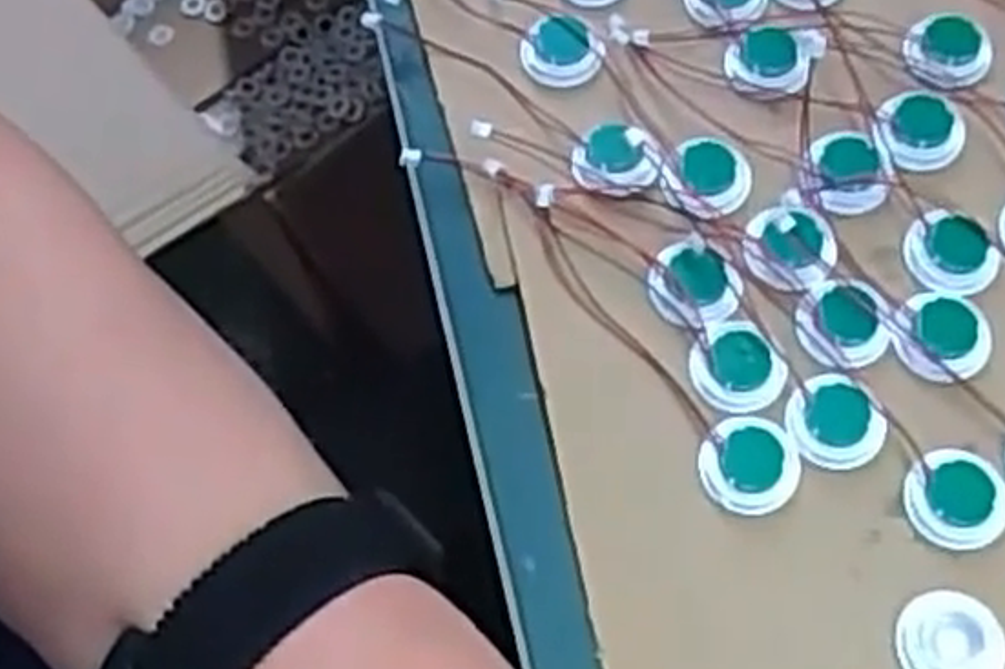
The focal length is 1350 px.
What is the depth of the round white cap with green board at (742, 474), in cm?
31.5
